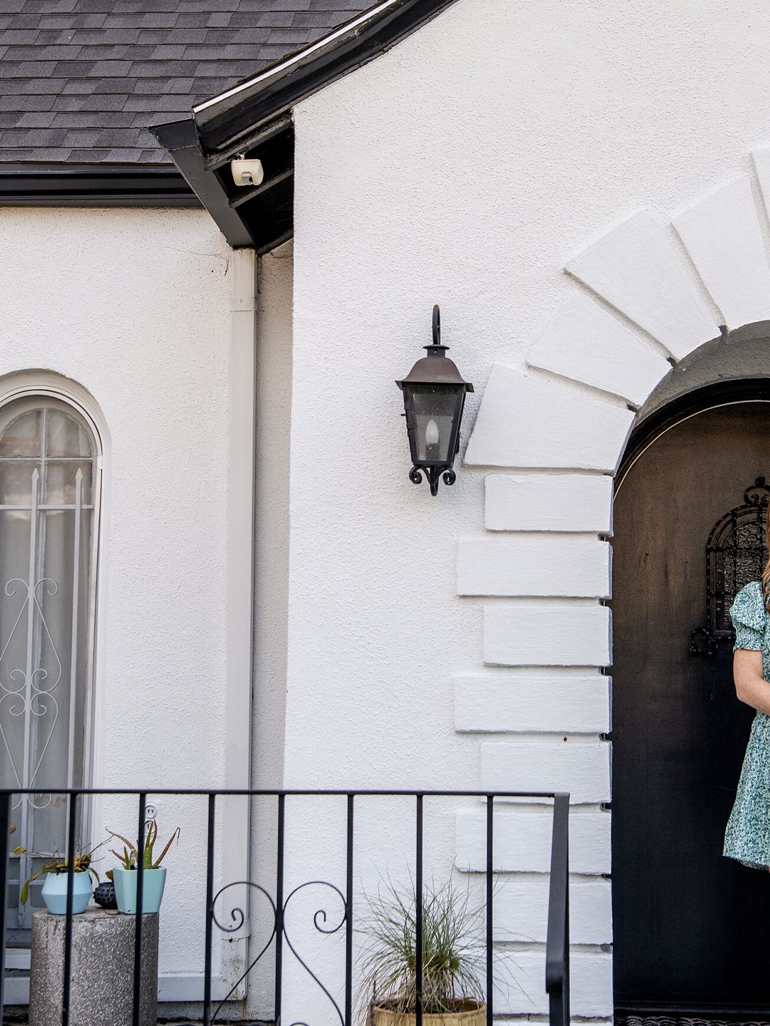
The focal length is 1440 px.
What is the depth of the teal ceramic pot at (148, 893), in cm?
498.4
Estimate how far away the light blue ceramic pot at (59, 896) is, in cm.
499.2
